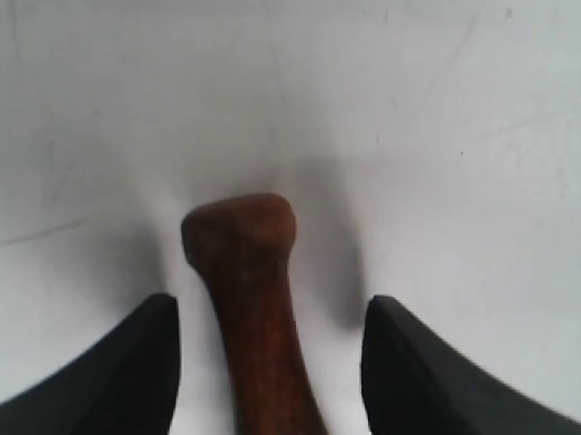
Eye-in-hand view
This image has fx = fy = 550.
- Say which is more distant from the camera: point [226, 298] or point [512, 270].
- point [512, 270]
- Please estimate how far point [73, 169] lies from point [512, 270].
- approximately 11.1cm
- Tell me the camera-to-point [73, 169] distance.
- approximately 12.5cm
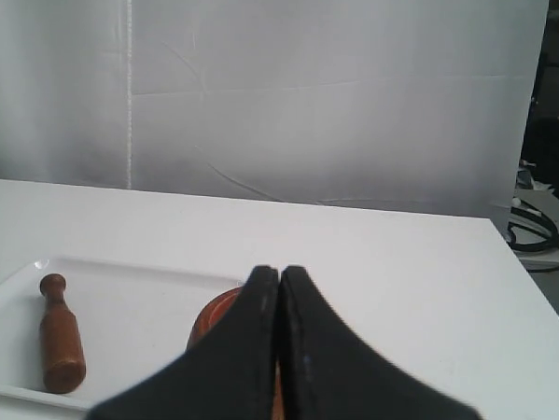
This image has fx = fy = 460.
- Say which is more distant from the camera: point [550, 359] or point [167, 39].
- point [167, 39]
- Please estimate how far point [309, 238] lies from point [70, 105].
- approximately 49.4cm
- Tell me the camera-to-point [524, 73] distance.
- approximately 69.0cm
